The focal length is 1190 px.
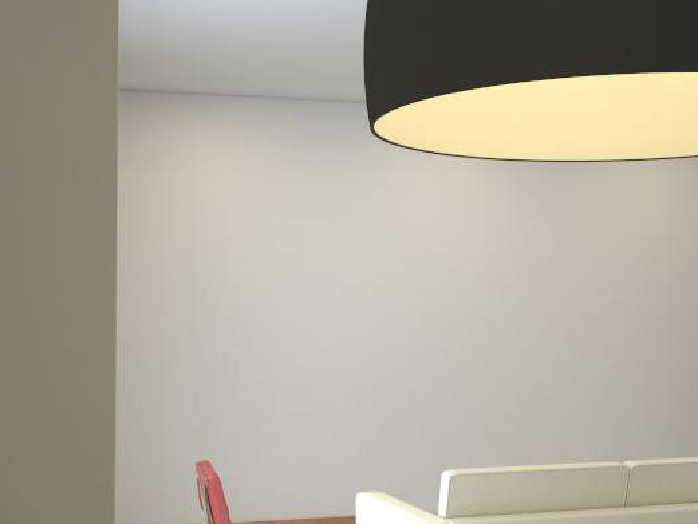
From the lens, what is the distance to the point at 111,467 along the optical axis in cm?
267

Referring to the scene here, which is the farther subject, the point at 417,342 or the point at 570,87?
the point at 417,342

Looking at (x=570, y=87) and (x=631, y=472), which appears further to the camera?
(x=631, y=472)

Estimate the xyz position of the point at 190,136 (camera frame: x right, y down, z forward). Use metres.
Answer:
(-1.14, -0.91, 8.64)

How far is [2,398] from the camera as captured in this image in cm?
262

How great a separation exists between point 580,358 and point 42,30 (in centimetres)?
726

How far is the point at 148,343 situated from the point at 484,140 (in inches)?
279

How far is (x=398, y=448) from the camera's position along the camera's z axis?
8922 millimetres

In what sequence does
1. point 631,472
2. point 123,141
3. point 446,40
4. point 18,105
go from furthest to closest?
point 123,141 → point 631,472 → point 18,105 → point 446,40

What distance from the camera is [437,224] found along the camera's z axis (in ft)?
29.9

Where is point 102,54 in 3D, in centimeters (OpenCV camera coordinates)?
(-56, -47, 271)

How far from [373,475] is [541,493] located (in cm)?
428

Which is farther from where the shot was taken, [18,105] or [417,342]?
[417,342]

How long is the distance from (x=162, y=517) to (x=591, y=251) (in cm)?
389

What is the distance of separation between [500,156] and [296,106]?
7.35 m

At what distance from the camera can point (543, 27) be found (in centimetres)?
108

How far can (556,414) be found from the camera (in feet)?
30.5

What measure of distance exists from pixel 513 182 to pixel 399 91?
26.9 ft

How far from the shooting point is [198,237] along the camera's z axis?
8611mm

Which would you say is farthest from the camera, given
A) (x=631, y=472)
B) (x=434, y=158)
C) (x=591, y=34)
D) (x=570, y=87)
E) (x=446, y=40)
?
(x=434, y=158)

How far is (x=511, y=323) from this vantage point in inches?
363

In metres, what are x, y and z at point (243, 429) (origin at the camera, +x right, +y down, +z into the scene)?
(-0.76, 1.21, 8.62)

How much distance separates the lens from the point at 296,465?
8.71 metres
